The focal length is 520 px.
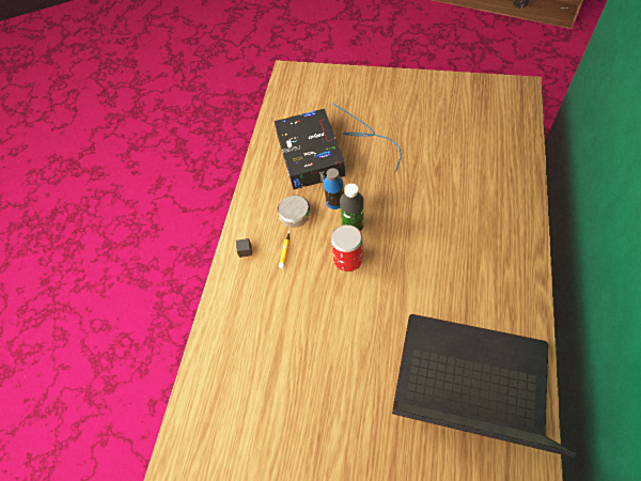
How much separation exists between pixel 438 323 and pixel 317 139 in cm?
59.7

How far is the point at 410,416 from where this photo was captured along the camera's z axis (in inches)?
36.30

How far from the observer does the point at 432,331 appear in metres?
1.182

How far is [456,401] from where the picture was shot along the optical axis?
110.1 cm

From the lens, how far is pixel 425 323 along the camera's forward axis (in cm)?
119.3

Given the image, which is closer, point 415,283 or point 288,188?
point 415,283

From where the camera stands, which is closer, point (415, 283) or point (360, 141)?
point (415, 283)

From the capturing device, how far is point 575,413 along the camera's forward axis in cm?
125.2

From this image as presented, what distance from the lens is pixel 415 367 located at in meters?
1.143

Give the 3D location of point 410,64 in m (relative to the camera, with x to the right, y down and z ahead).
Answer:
(0.482, -0.939, 2.750)

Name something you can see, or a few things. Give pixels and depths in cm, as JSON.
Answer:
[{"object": "bottle", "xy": [333, 188], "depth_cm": 130.7}, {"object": "box", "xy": [309, 148], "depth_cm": 141.7}, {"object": "laptop", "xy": [475, 382], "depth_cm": 111.7}]

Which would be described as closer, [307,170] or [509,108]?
[307,170]

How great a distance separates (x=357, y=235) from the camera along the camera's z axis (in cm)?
121.1

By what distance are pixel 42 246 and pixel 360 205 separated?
1.744m

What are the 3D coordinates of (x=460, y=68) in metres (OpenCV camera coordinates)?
(0.738, -0.901, 2.706)

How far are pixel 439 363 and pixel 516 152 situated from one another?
0.658m

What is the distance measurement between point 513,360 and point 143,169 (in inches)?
78.31

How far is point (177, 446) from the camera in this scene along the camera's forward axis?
43.70 inches
